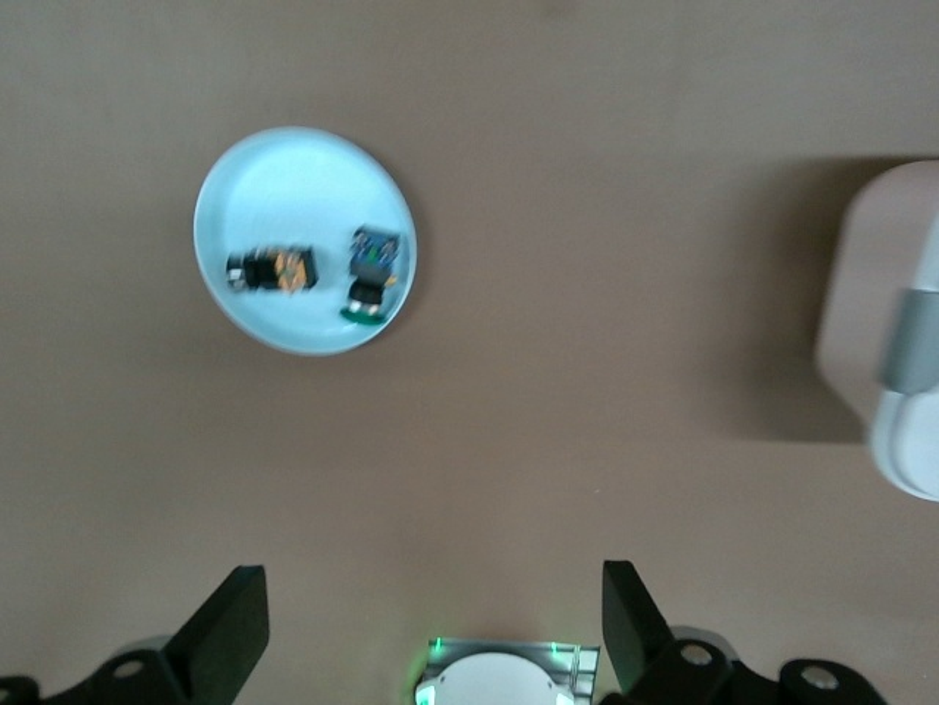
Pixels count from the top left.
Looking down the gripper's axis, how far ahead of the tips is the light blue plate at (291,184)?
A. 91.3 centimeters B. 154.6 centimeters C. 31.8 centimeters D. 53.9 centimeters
C
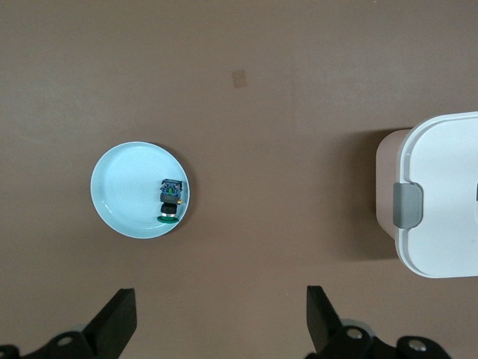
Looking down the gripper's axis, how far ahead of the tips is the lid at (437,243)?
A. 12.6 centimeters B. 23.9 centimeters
B
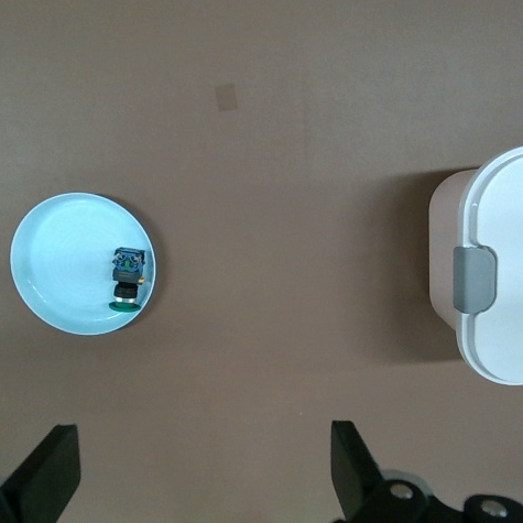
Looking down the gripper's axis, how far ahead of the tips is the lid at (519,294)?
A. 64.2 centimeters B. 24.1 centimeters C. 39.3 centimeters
B
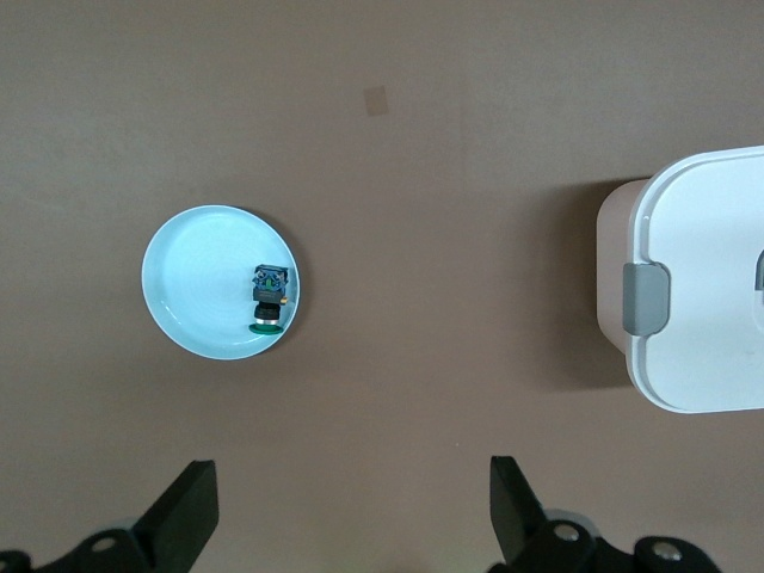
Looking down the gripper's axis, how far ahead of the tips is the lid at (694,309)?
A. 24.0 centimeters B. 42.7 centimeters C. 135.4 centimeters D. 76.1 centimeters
A
